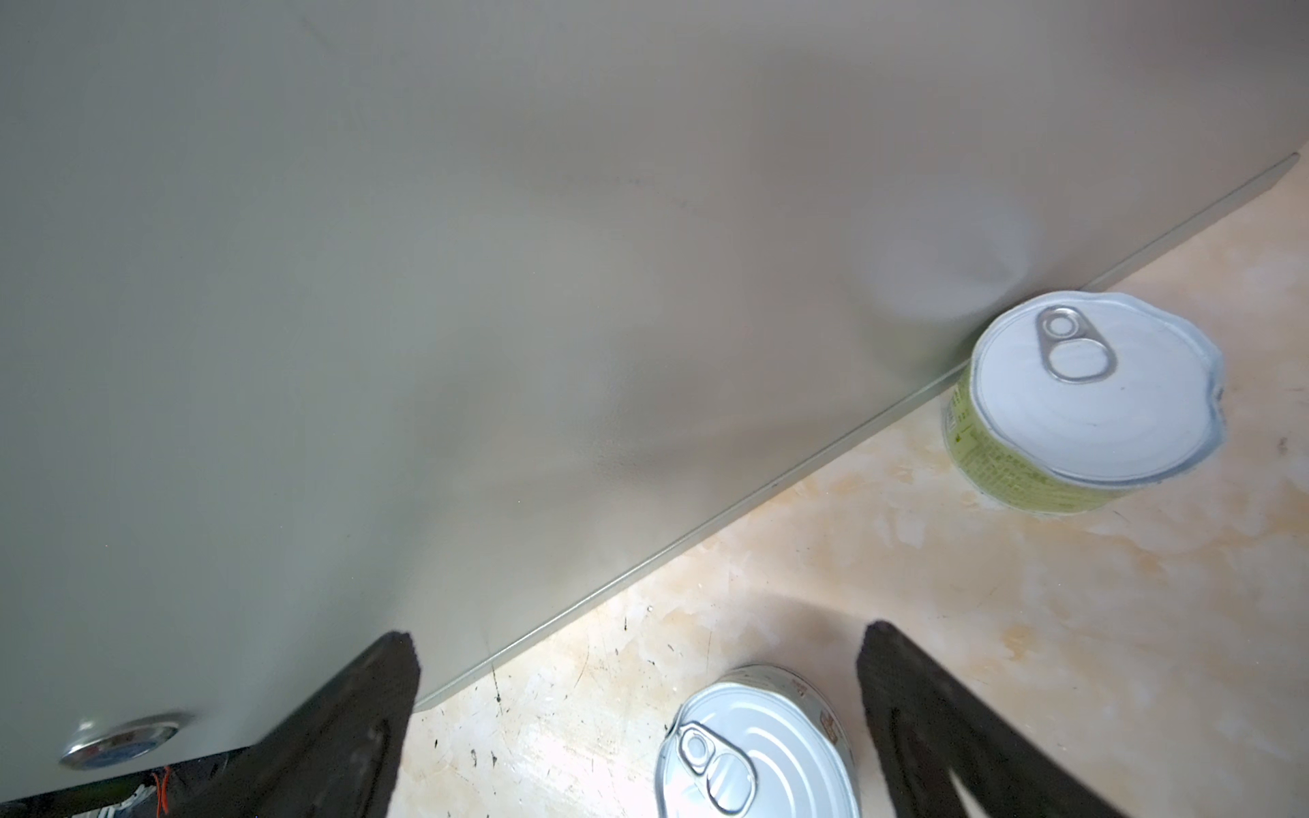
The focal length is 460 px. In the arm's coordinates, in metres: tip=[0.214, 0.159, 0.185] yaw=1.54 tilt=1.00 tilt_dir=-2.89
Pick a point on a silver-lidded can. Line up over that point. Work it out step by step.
Silver-lidded can: pixel (757, 756)
Where the gripper would land: (767, 640)
Gap right in the image: about 0.001 m
Gap up in the image: about -0.036 m
Image right, in the arm's axes = (cos(yaw), sin(yaw)) = (cos(1.54), sin(1.54)) = (0.031, 1.000)
Image up, in the arm's axes = (-sin(yaw), cos(yaw)) = (-1.000, 0.031)
Move = gap right * image right + gap up * image up = 0.001 * (0.031, 1.000) + (-0.036) * (-1.000, 0.031) = (0.036, 0.000) m
Goal = tip + move = (0.214, 0.159) + (0.036, 0.000) = (0.250, 0.159) m
Distance to move = sqrt(0.036^2 + 0.000^2) = 0.036 m
Lined up before moving (within 0.02 m)? 0.036 >= 0.02, so no
